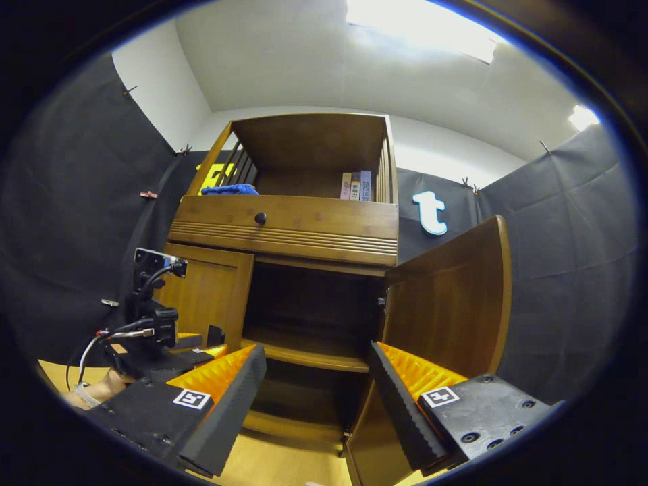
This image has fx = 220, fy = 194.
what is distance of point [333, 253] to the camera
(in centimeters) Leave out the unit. 41.4
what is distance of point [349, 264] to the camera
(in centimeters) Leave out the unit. 40.8
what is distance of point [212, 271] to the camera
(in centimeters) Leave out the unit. 43.1
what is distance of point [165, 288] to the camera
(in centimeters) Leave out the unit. 42.3
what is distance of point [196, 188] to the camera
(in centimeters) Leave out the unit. 56.7
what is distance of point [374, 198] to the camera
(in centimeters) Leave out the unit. 70.8
